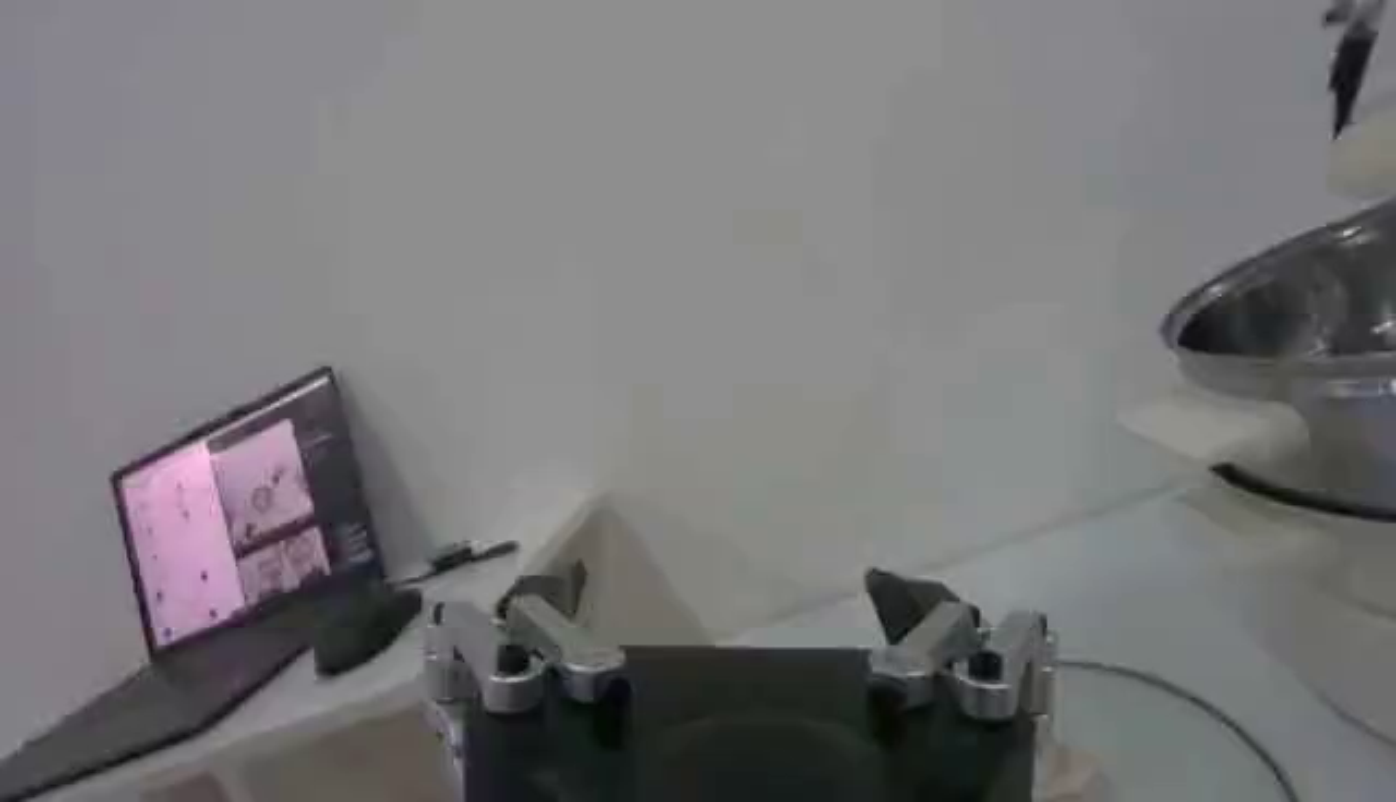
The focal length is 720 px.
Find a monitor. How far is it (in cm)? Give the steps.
Position in the image: (241, 504)
Endpoints: (211, 424), (272, 601)
Span in the image = √((272 - 211)² + (601 - 424)²) = 187 px
True span ≈ 23.4 cm
Distance = focal length · true span / span in the image = 720 · 23.4 / 187 = 90.1 cm
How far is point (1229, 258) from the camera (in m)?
0.620
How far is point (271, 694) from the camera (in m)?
0.577
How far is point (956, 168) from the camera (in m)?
0.648
